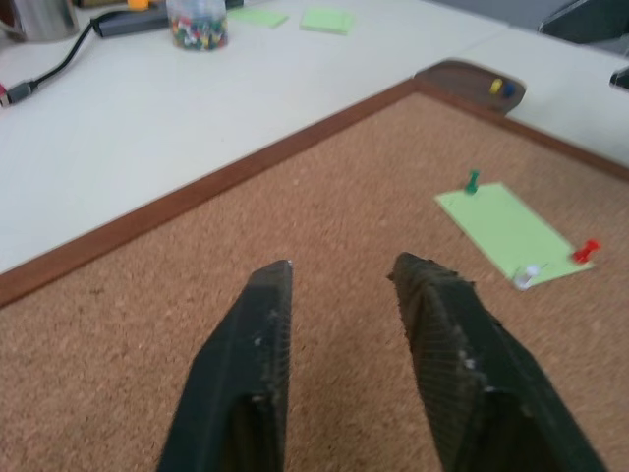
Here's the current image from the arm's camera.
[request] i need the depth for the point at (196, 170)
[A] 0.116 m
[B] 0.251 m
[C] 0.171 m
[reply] [B] 0.251 m
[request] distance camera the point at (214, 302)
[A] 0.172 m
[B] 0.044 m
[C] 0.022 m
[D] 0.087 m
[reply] [A] 0.172 m
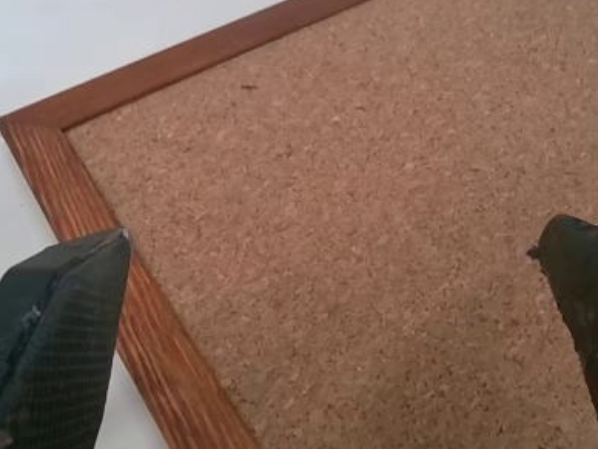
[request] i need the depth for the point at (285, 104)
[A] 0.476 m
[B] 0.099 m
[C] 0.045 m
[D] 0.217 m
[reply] [D] 0.217 m
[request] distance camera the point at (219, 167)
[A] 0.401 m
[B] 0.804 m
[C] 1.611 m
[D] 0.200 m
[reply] [D] 0.200 m
